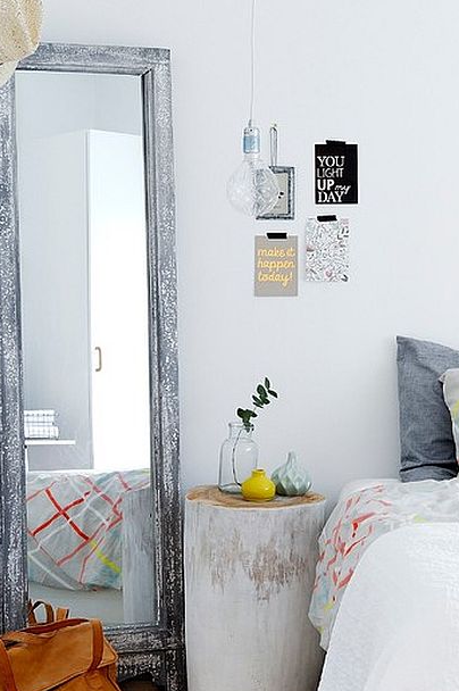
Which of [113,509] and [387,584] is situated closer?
[387,584]

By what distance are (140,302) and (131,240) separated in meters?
0.18

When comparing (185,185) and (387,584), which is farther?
(185,185)

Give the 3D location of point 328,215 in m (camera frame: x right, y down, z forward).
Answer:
(0.29, -0.38, 3.75)

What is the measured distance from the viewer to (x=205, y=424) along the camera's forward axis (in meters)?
3.74

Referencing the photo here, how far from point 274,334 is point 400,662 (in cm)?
183

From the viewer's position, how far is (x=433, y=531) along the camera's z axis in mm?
2550

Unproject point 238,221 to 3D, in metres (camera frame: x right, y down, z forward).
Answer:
(0.02, -0.36, 3.75)

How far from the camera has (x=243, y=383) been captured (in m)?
3.75

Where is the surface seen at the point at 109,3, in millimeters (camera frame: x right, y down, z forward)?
(-342, -977, 3744)

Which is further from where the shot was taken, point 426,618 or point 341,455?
point 341,455

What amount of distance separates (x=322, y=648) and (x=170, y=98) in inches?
61.6

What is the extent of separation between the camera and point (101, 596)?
361 centimetres

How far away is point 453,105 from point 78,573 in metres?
1.71

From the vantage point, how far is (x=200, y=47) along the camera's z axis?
148 inches

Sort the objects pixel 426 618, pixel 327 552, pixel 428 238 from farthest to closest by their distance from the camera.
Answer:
1. pixel 428 238
2. pixel 327 552
3. pixel 426 618

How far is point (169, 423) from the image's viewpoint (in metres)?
3.63

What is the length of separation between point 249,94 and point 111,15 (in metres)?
0.45

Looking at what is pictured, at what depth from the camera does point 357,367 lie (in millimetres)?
3761

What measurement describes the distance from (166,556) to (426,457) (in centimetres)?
77

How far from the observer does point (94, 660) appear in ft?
10.9

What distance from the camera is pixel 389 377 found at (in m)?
3.76

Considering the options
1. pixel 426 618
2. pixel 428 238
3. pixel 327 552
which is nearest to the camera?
pixel 426 618
